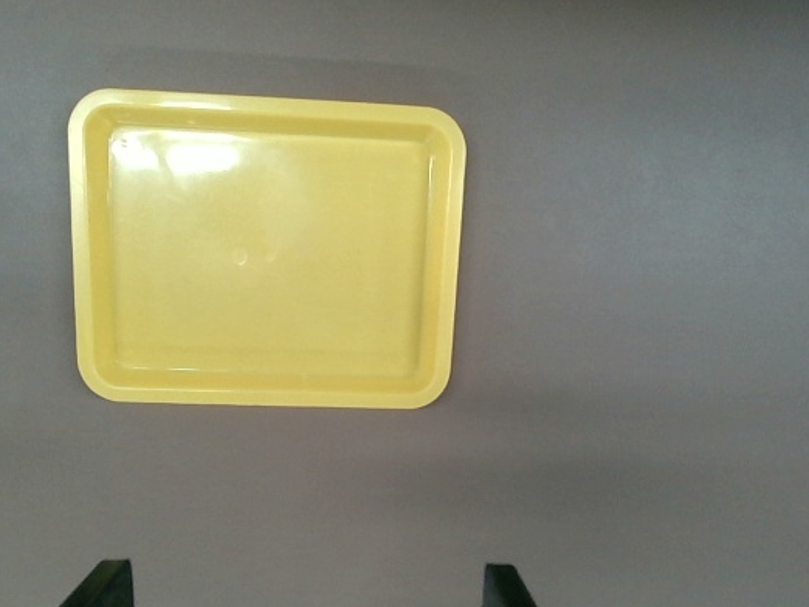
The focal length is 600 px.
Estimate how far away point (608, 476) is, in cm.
60.5
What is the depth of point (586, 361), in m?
0.582
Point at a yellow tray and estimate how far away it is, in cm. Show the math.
Location: (265, 250)
Endpoints: (72, 243), (458, 263)
Size in the image = √((458 - 72)² + (263 - 243)²) = 387 px
Real size ≈ 33.4 cm
Depth = focal length · real size / size in the image = 600 · 33.4 / 387 = 51.8 cm
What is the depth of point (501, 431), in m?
0.589
